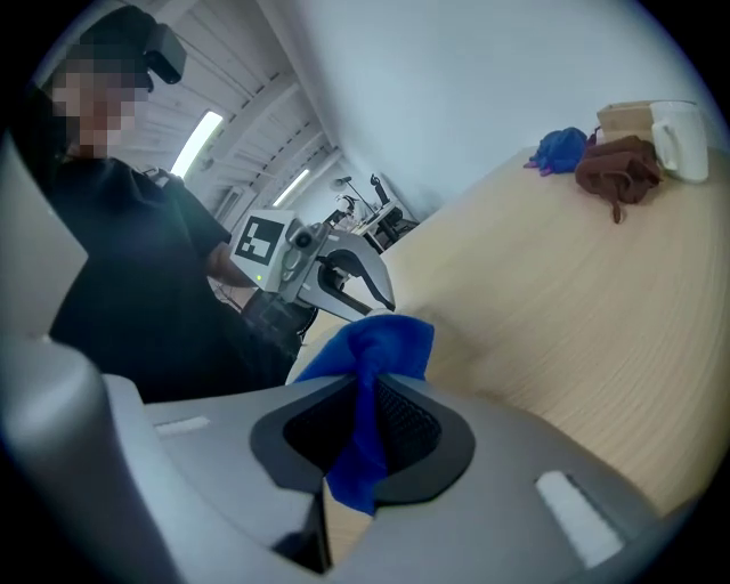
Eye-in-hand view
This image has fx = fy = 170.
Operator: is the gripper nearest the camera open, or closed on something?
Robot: It's closed on a piece of blue fabric.
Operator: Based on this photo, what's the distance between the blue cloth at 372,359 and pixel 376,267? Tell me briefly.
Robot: Best guess: 0.096 m.
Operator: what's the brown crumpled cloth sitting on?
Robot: the light wood table
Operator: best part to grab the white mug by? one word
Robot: Handle
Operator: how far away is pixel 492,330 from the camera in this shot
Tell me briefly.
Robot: Roughly 0.148 m from the viewpoint.
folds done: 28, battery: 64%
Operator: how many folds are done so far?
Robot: 28 folds are done so far.
